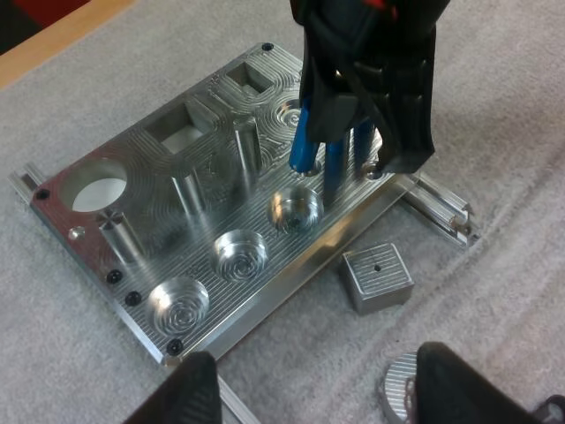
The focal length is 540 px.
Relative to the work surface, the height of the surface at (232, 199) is 5.7 centimeters.
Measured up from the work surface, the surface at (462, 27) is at 0.0 centimeters.
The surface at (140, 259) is 5.8 centimeters above the work surface.
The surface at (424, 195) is 2.1 centimeters above the work surface.
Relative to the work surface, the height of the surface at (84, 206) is 3.7 centimeters.
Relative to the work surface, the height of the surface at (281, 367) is 0.0 centimeters.
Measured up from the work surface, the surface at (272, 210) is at 5.7 centimeters.
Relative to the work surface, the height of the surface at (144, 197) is 5.8 centimeters.
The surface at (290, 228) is 5.5 centimeters above the work surface.
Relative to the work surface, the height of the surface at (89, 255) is 5.8 centimeters.
